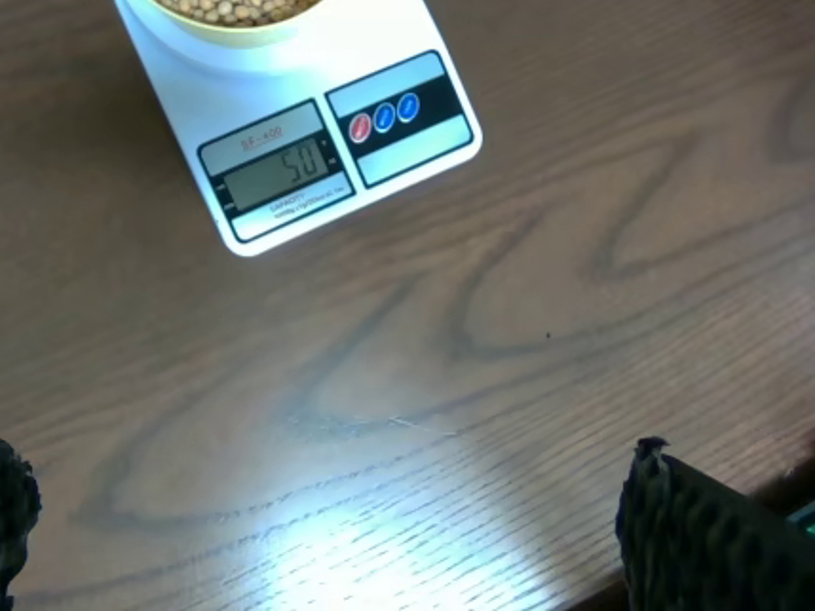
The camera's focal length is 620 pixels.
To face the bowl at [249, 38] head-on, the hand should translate 38 millimeters left and 44 millimeters up.
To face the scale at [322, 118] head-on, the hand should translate 6 millimeters left and 1 millimeter up.
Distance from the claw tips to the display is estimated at 244 millimeters.
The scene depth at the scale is 325 millimeters.
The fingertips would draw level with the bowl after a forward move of 227 millimeters.
